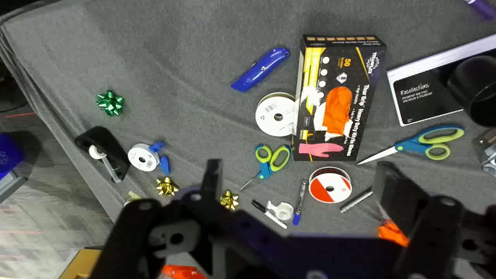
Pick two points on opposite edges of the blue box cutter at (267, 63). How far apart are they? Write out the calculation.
Actual size ≈ 13.5 cm
Endpoints: (236, 90), (285, 48)
Size in pixels = √((285 - 236)² + (90 - 48)²) = 65 px
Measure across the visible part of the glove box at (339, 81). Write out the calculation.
Actual size ≈ 24.8 cm
Endpoints: (332, 160), (343, 36)
Size in pixels = √((343 - 332)² + (160 - 36)²) = 124 px
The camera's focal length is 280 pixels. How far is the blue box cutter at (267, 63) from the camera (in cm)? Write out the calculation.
Distance = focal length · actual size / size in pixels = 280 · 13.5 / 65 = 58.2 cm
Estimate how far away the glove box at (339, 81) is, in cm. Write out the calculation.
Distance = focal length · actual size / size in pixels = 280 · 24.8 / 124 = 56.0 cm
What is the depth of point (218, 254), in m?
0.097
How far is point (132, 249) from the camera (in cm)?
8.6
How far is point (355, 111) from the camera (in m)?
0.530
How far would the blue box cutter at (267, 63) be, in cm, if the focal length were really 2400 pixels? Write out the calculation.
Distance = focal length · actual size / size in pixels = 2400 · 13.5 / 65 = 498.5 cm
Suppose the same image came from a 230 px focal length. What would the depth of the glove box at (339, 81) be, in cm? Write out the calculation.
Distance = focal length · actual size / size in pixels = 230 · 24.8 / 124 = 46.0 cm
